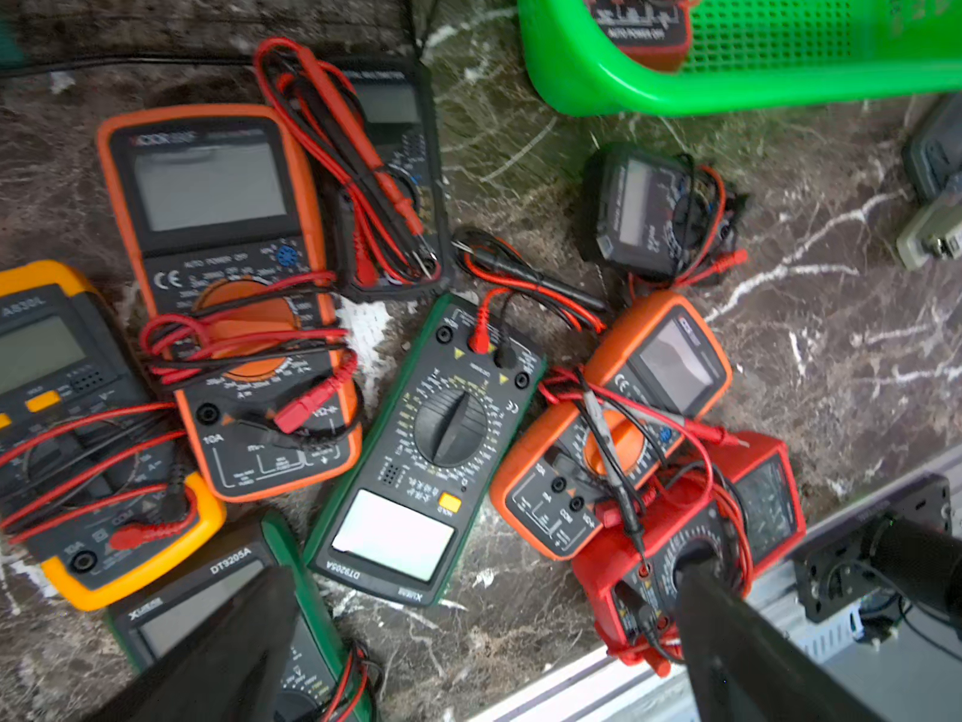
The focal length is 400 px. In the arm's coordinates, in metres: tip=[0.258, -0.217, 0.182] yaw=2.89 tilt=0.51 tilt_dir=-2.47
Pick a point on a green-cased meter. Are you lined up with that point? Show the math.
Green-cased meter: pixel (395, 522)
Where the gripper would land: (404, 438)
Offset right in the picture: about -0.006 m
Offset up in the picture: about -0.047 m
Picture right, in the arm's axes = (cos(yaw), sin(yaw)) = (cos(2.89), sin(2.89)) = (-0.969, 0.249)
Picture up, in the arm's axes = (-sin(yaw), cos(yaw)) = (-0.249, -0.969)
Move = offset right * picture right + offset up * picture up = -0.006 * (-0.969, 0.249) + (-0.047) * (-0.249, -0.969) = (0.018, 0.044) m
Goal = tip + move = (0.258, -0.217) + (0.018, 0.044) = (0.276, -0.173) m
Length of the move = sqrt(0.018^2 + 0.044^2) = 0.048 m
Lined up (within 0.02 m)? 0.048 >= 0.02, so no
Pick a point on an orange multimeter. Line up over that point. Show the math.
Orange multimeter: pixel (207, 169)
Where the gripper would land: (404, 438)
Offset right in the picture: about -0.087 m
Offset up in the picture: about 0.125 m
Picture right, in the arm's axes = (cos(yaw), sin(yaw)) = (cos(2.89), sin(2.89)) = (-0.969, 0.249)
Picture up, in the arm's axes = (-sin(yaw), cos(yaw)) = (-0.249, -0.969)
Move = offset right * picture right + offset up * picture up = -0.087 * (-0.969, 0.249) + 0.125 * (-0.249, -0.969) = (0.053, -0.143) m
Goal = tip + move = (0.258, -0.217) + (0.053, -0.143) = (0.311, -0.360) m
Length of the move = sqrt(0.053^2 + (-0.143)^2) = 0.153 m
Already lined up (within 0.02 m)? 0.153 >= 0.02, so no
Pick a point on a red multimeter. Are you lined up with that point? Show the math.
Red multimeter: pixel (684, 520)
Where the gripper would land: (404, 438)
Offset right in the picture: about 0.173 m
Offset up in the picture: about -0.058 m
Picture right, in the arm's axes = (cos(yaw), sin(yaw)) = (cos(2.89), sin(2.89)) = (-0.969, 0.249)
Picture up, in the arm's axes = (-sin(yaw), cos(yaw)) = (-0.249, -0.969)
Move = offset right * picture right + offset up * picture up = 0.173 * (-0.969, 0.249) + (-0.058) * (-0.249, -0.969) = (-0.153, 0.099) m
Goal = tip + move = (0.258, -0.217) + (-0.153, 0.099) = (0.105, -0.118) m
Length of the move = sqrt((-0.153)^2 + 0.099^2) = 0.182 m
Lined up (within 0.02 m)? 0.182 >= 0.02, so no
